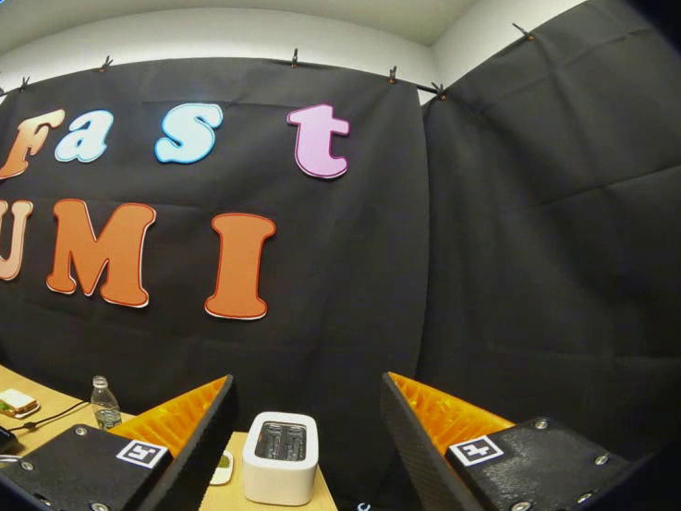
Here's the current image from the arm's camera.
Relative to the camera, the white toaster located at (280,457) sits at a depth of 14 inches.
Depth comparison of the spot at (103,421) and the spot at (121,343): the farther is the spot at (121,343).
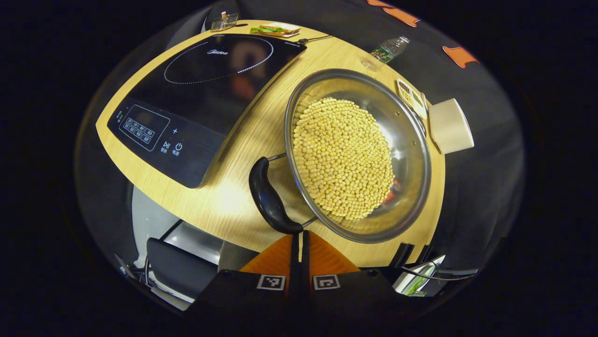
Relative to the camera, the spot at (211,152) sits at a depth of 5 inches.
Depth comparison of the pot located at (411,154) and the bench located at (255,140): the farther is the pot.
